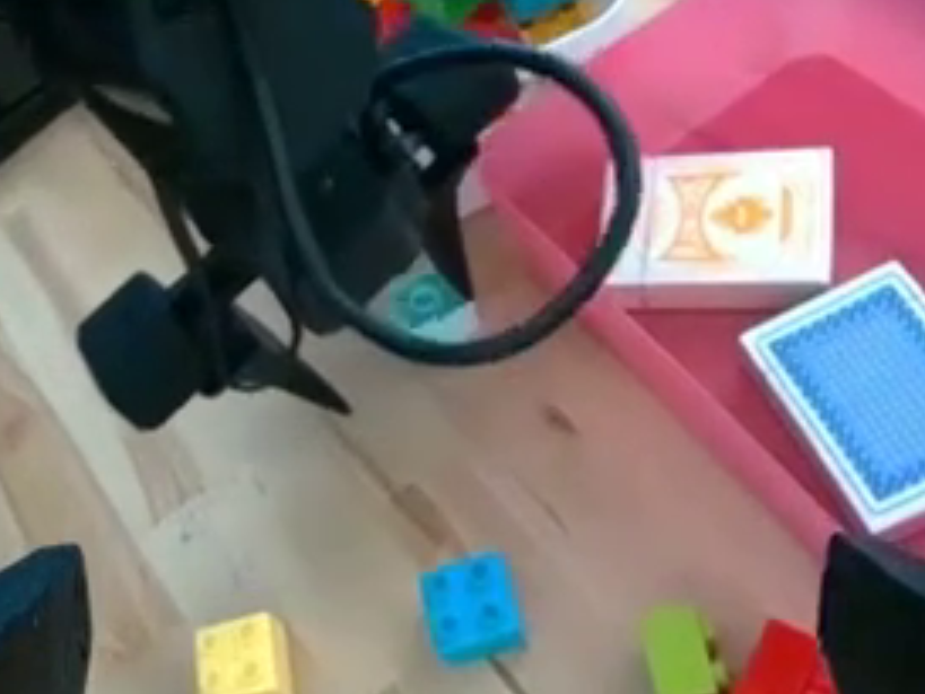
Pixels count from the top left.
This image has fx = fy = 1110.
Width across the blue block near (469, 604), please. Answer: 3.2 cm.
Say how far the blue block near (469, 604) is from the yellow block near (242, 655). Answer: 9.1 cm.
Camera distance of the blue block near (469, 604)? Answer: 40.5 cm.
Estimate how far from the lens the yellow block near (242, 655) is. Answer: 42.6 cm.
